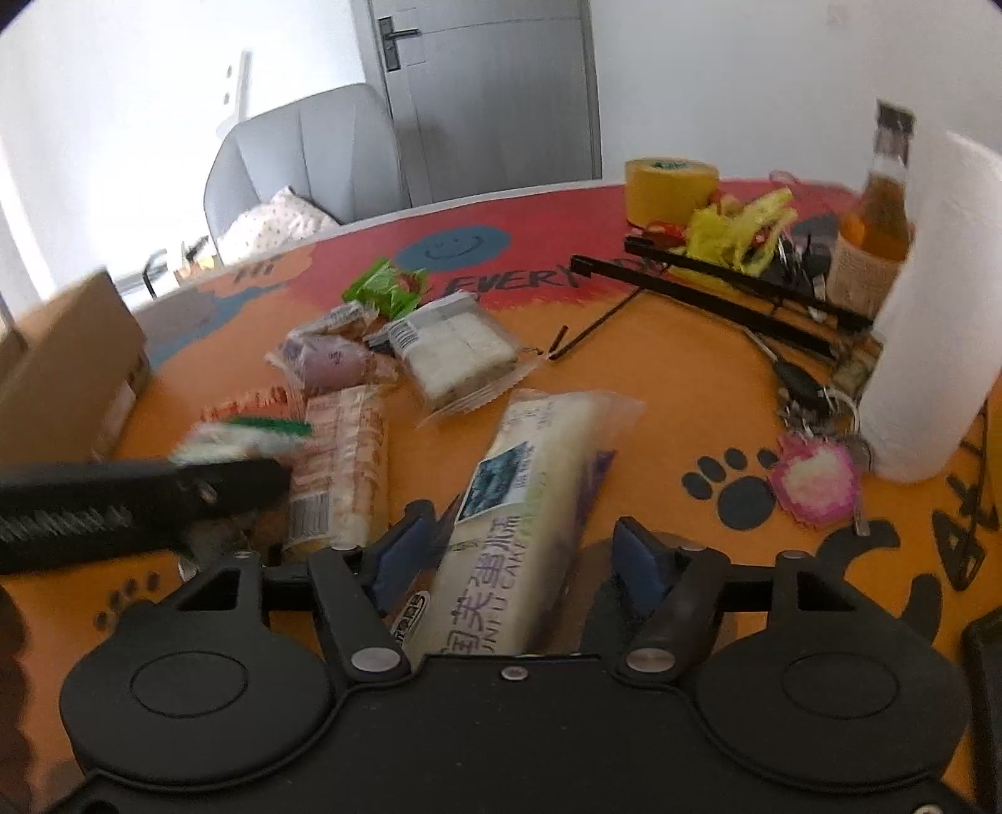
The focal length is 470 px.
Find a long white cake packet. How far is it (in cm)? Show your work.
Location: (526, 495)
Endpoints: (461, 504), (573, 552)
Apparent size = sqrt((573 - 461)**2 + (552 - 504)**2) = 122 px
Physical size ~ 3.9 cm
Distance from the camera = focal length * physical size / apparent size = 470 * 3.9 / 122 = 15.0 cm
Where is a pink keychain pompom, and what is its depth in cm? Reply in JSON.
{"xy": [815, 483], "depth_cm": 15.9}
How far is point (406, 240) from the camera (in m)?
0.395
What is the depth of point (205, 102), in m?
1.232
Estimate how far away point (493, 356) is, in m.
0.216
